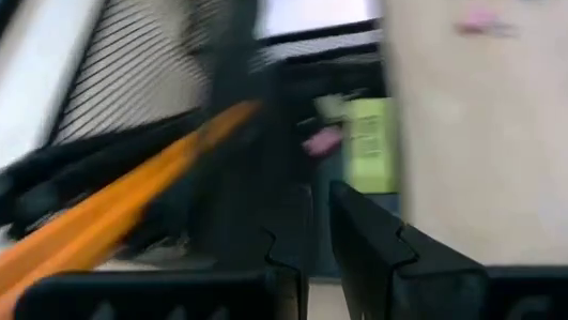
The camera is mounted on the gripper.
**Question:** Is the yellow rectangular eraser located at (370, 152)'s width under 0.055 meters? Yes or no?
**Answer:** Yes.

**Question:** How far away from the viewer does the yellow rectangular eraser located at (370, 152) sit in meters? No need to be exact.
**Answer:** 0.18 meters.

